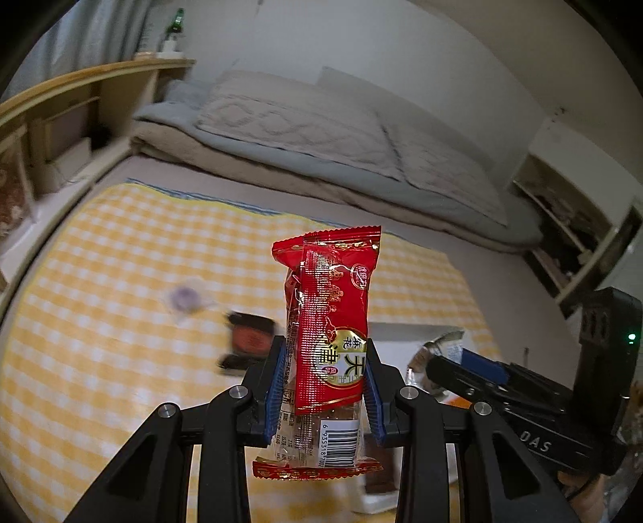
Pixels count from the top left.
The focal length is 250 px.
* **lens-to-dark packet near <247, 342> distance:** 11.4 inches.
* **camera range to pixel <168, 211>:** 16.4 inches.
* **depth of the red snack near <328, 342>:** 3.8 inches.
